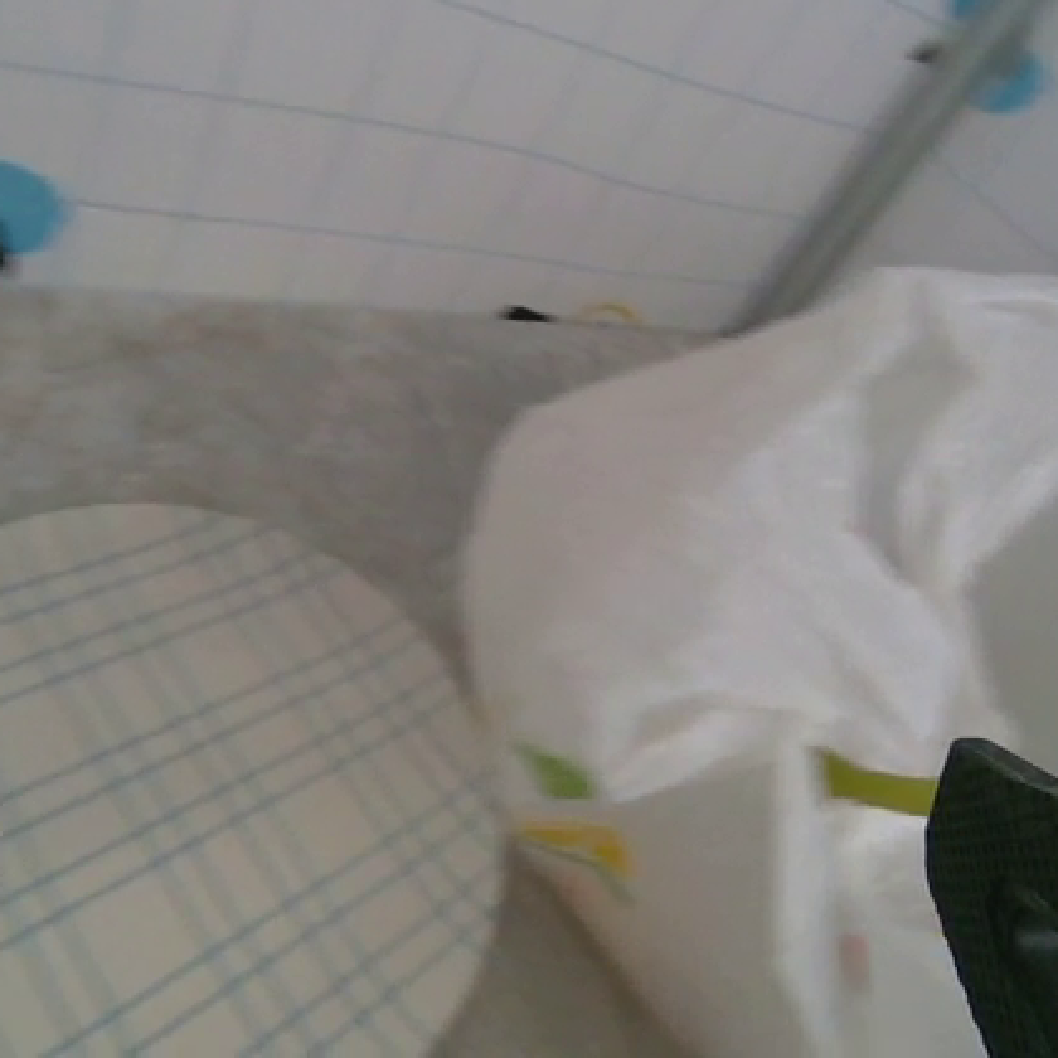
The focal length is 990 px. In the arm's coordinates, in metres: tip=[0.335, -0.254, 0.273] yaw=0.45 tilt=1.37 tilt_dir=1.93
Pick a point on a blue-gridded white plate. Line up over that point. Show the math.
Blue-gridded white plate: at (230, 756)
Spot straight below the gripper: below the picture
Error right in the picture ≈ 0.023 m
Error up in the picture ≈ 0.164 m
Picture right, in the arm's axes = (cos(yaw), sin(yaw)) = (cos(0.45), sin(0.45)) = (0.900, 0.435)
Picture up, in the arm's axes = (-sin(yaw), cos(yaw)) = (-0.435, 0.900)
Move = error right * picture right + error up * picture up = 0.023 * (0.900, 0.435) + 0.164 * (-0.435, 0.900) = (-0.051, 0.158) m
Goal = tip + move = (0.335, -0.254) + (-0.051, 0.158) = (0.284, -0.096) m
Distance to move = sqrt((-0.051)^2 + 0.158^2) = 0.166 m
Lined up to begin with (within 0.02 m)? 0.166 >= 0.02, so no
